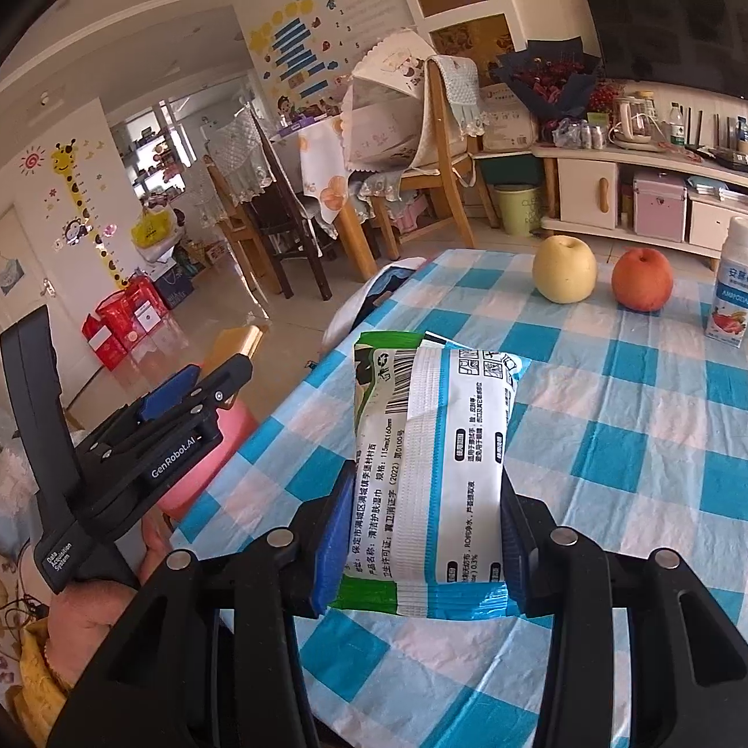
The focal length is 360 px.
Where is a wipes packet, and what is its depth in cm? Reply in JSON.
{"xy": [432, 401], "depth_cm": 12.0}
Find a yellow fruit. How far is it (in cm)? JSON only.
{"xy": [563, 263], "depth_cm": 35.4}
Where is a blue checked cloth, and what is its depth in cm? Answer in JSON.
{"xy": [653, 435], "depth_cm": 24.8}
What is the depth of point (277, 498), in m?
0.296
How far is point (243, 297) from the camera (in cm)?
201.0
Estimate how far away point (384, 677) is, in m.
0.171
